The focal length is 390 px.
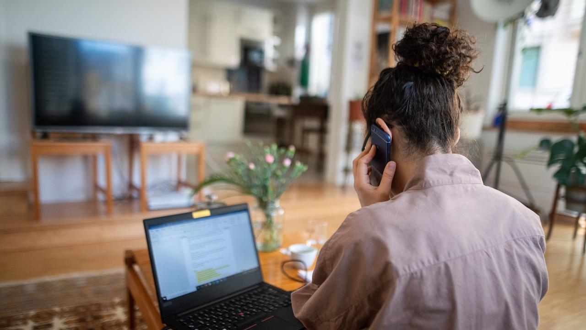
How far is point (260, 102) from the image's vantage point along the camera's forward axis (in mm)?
6820

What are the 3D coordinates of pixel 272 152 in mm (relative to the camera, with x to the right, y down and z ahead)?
(-81, -49, 1533)

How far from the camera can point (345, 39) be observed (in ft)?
13.8

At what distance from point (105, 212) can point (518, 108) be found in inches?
154

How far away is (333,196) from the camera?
142 inches

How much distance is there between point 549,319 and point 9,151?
3.44 metres

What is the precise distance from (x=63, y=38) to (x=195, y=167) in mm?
2170

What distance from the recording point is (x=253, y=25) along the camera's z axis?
6785 mm

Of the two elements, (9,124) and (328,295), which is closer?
(328,295)

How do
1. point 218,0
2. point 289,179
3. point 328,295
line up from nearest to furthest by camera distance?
point 328,295, point 289,179, point 218,0

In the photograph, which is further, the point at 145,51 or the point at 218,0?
the point at 218,0

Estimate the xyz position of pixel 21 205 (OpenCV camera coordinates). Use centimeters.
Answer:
(-189, 28, 273)

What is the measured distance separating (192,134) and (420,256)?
6077 mm

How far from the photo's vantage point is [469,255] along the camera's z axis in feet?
1.98

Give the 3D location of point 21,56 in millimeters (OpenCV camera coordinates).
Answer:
(-1961, -783, 2840)

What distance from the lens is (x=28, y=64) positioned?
2.69 meters

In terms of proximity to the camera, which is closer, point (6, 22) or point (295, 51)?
point (6, 22)

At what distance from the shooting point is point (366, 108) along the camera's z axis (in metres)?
0.85

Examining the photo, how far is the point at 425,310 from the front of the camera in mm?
575

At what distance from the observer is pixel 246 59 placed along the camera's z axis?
688cm

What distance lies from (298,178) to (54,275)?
255 cm

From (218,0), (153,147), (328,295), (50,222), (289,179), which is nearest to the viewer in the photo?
(328,295)

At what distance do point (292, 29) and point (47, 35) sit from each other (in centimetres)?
490
